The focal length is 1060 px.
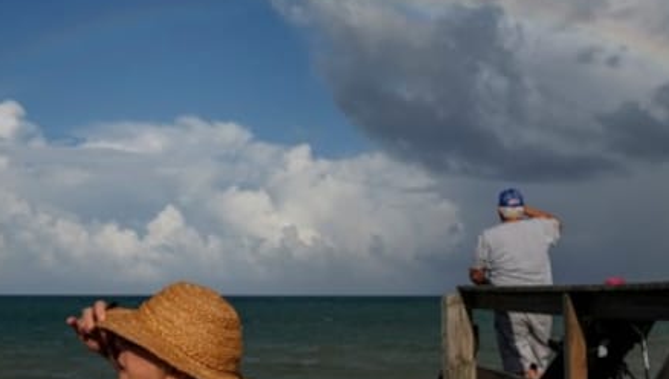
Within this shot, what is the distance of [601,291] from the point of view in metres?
4.66

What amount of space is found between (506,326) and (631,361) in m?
27.1

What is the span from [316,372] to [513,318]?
27.3m

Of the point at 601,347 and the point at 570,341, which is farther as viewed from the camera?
the point at 601,347

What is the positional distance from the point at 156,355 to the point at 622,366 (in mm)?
5064

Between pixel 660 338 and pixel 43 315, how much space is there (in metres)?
44.9

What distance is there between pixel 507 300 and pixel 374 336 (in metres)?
47.8

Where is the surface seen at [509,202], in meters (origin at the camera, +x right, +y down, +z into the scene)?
(1.18, 0.09, 7.12)

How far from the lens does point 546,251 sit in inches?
282

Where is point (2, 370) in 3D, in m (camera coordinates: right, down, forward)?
(-10.73, 5.85, 33.89)

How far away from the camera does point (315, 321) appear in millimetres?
69298

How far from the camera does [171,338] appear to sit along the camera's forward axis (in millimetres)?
2076

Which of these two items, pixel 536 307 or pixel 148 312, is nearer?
pixel 148 312

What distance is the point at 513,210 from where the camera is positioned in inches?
281

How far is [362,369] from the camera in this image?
3488 cm

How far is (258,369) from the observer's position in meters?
34.7

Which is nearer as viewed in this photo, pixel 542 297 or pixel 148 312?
pixel 148 312

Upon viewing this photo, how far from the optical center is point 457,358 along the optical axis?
655 centimetres

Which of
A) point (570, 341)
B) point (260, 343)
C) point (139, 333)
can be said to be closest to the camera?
point (139, 333)

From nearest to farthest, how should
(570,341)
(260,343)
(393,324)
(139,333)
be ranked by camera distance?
1. (139,333)
2. (570,341)
3. (260,343)
4. (393,324)

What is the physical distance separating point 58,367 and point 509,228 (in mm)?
30012

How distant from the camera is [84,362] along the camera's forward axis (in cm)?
3649

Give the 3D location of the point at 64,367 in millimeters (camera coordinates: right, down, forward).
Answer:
(-8937, 5905, 34802)
